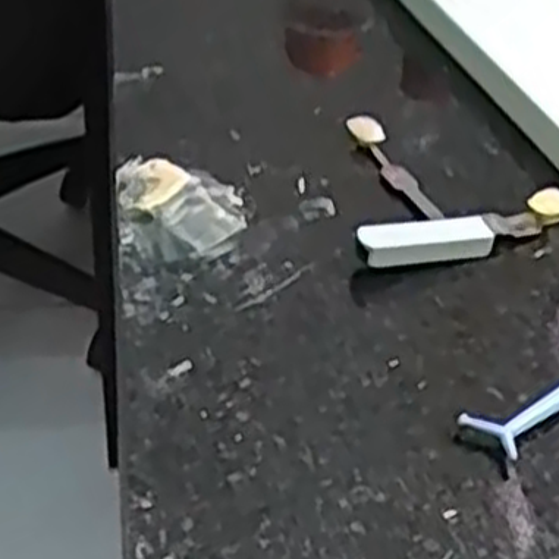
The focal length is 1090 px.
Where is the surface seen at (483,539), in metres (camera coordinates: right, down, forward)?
(0.038, 0.048, 0.199)

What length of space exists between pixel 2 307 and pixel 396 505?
3.940ft

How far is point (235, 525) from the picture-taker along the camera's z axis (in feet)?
0.651

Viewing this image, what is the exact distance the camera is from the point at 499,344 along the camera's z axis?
0.239 m

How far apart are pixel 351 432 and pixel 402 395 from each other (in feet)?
0.050

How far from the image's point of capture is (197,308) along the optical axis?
0.786ft

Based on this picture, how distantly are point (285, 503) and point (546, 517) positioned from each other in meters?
0.050

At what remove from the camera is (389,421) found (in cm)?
21.9

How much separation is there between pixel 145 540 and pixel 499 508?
66mm

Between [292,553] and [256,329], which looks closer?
[292,553]

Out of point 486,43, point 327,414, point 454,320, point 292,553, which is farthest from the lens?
point 486,43

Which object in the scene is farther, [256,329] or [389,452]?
[256,329]

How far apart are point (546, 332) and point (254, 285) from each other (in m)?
0.067

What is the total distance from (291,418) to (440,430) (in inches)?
1.20

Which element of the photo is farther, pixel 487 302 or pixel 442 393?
pixel 487 302

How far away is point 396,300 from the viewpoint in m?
0.248

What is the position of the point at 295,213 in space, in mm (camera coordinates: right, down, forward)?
(4, -16, 265)

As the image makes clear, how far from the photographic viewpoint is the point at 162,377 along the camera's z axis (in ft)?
0.732

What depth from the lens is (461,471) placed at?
21.2 cm

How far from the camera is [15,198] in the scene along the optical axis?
134.6cm

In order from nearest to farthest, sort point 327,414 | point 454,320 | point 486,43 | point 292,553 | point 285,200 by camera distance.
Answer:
point 292,553
point 327,414
point 454,320
point 285,200
point 486,43

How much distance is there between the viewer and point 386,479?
0.681 feet

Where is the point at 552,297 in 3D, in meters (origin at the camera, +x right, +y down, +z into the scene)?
(0.065, 0.004, 0.255)
